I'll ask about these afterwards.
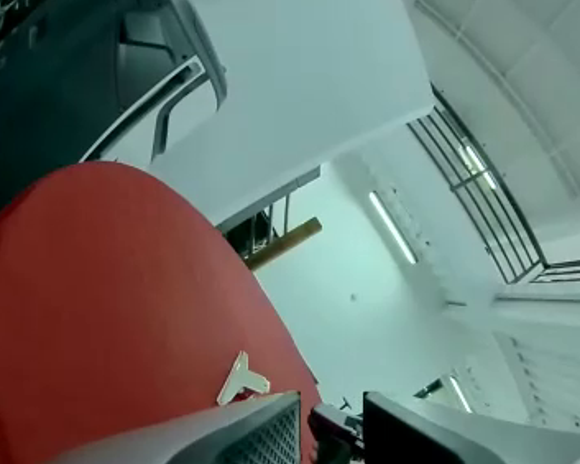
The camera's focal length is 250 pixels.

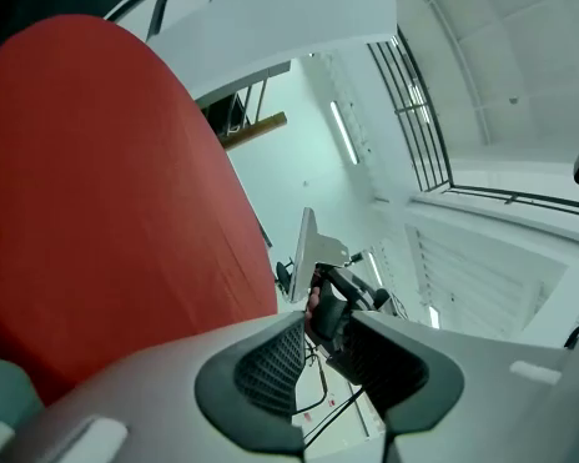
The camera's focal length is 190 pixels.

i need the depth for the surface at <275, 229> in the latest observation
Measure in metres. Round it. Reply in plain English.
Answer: The distance from the camera to the surface at <275, 229> in the latest observation is 4.3 m.
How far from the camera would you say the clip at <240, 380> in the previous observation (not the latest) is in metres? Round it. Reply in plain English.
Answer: The depth of the clip at <240, 380> in the previous observation (not the latest) is 0.4 m.
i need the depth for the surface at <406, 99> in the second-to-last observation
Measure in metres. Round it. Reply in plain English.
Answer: The camera depth at the surface at <406, 99> in the second-to-last observation is 1.3 m.
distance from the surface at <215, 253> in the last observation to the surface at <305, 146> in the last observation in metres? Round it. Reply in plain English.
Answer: The direct distance between the surface at <215, 253> in the last observation and the surface at <305, 146> in the last observation works out to 3.7 m.
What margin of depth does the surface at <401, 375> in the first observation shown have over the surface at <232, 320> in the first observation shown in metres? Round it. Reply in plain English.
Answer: The distance from the camera to the surface at <401, 375> in the first observation shown exceeds that to the surface at <232, 320> in the first observation shown by 2.8 m.
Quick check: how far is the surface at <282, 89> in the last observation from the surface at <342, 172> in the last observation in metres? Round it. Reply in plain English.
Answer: The surface at <342, 172> in the last observation lies at a distance from the surface at <282, 89> in the last observation of about 2.2 m.
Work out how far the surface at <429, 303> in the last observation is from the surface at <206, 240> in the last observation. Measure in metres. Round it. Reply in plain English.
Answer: In the real scene, the surface at <429, 303> in the last observation and the surface at <206, 240> in the last observation are separated by 4.2 m, point to point.
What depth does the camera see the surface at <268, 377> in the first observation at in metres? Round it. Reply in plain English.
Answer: The z-distance from the camera to the surface at <268, 377> in the first observation is 0.6 m.
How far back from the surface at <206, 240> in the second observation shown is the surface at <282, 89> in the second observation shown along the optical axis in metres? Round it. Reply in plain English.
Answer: The depth of the surface at <282, 89> in the second observation shown minus the depth of the surface at <206, 240> in the second observation shown comes out to 2.8 m.
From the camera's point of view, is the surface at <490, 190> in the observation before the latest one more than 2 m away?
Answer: yes
